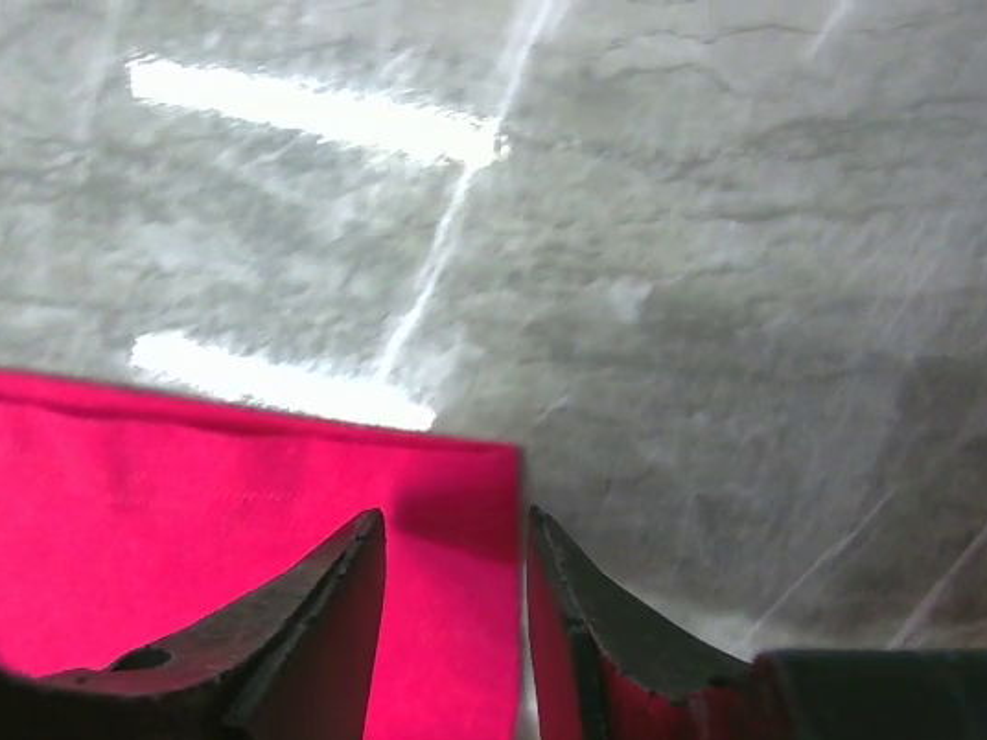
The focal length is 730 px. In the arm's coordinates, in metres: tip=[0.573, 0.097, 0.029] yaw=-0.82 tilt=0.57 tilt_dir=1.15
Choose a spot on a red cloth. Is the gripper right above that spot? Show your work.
Red cloth: at (78, 520)
Where the gripper would land: (464, 509)
Offset right in the picture ≈ -0.103 m
Offset up in the picture ≈ -0.013 m
Picture right, in the arm's axes = (cos(yaw), sin(yaw)) = (cos(-0.82), sin(-0.82)) = (0.682, -0.731)
Picture up, in the arm's axes = (-sin(yaw), cos(yaw)) = (0.731, 0.682)
Move = offset right · picture right + offset up · picture up = -0.103 · (0.682, -0.731) + (-0.013) · (0.731, 0.682) = (-0.080, 0.066) m
Goal = tip + move = (0.573, 0.097) + (-0.080, 0.066) = (0.493, 0.163) m
Length of the move = √((-0.080)² + 0.066²) = 0.104 m
Lined up (within 0.02 m)? 0.104 ≥ 0.02, so no
